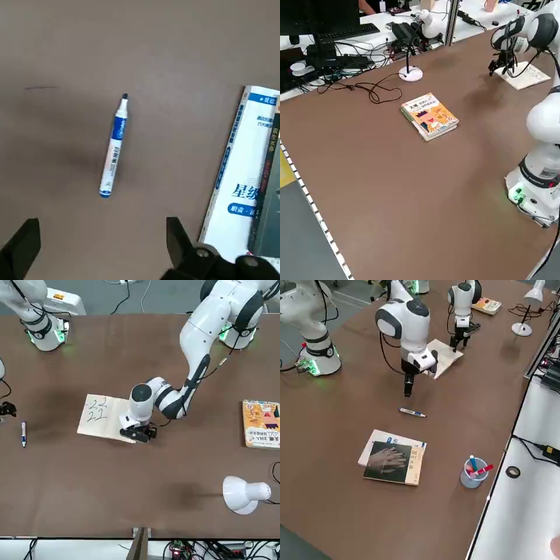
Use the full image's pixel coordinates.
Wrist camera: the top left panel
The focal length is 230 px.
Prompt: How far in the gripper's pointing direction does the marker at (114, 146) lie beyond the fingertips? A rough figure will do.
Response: 13 cm

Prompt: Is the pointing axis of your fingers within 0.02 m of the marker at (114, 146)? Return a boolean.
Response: false

